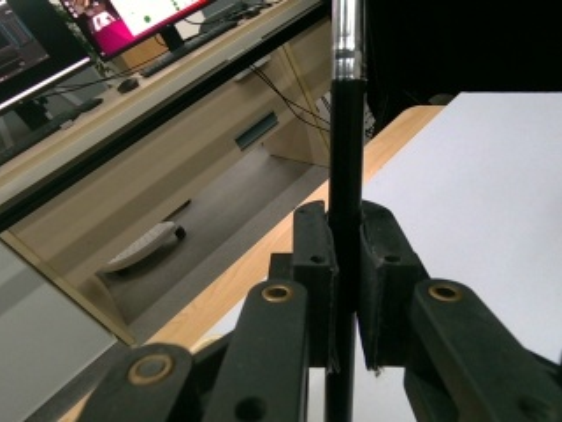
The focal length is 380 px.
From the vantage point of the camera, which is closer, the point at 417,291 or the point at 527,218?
the point at 417,291

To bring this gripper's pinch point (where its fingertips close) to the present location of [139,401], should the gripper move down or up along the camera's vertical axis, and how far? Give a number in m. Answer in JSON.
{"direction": "down", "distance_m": 0.018}

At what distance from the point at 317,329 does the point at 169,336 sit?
0.437 meters

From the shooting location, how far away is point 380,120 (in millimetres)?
1549

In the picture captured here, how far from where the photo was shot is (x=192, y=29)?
5.771 feet

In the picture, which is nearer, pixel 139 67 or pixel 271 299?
pixel 271 299

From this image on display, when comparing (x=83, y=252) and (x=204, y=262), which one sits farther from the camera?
(x=204, y=262)

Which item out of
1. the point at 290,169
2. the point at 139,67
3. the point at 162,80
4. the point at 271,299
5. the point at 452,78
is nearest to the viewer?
the point at 271,299

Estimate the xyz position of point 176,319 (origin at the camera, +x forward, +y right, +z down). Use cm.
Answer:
(49.3, -13.2, 13.8)

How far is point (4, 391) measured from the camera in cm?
127.3

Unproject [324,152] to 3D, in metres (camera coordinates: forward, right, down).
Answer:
(1.803, 0.207, -0.279)

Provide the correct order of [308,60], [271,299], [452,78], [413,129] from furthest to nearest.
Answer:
[308,60], [452,78], [413,129], [271,299]

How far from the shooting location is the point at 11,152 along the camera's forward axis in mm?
1311

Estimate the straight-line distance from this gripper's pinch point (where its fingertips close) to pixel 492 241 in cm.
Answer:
28.7

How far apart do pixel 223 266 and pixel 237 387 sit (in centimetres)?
159.7

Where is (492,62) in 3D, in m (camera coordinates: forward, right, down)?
(1.312, 0.756, -0.530)

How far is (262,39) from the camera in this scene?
1.165m

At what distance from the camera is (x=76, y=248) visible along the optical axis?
1.313 meters

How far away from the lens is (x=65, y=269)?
1.313 m

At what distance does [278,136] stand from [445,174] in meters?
1.627

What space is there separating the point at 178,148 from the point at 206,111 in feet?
0.563

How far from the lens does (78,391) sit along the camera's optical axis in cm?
136.9

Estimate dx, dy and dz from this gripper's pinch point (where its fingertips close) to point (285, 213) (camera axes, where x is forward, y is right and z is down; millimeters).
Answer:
(1600, 7, 4)

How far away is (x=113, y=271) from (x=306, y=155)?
1.098m

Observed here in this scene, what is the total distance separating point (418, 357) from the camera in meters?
0.069

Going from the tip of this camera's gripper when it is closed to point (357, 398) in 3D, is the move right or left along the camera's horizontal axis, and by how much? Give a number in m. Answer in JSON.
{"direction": "right", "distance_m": 0.043}

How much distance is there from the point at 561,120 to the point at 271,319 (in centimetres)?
49.6
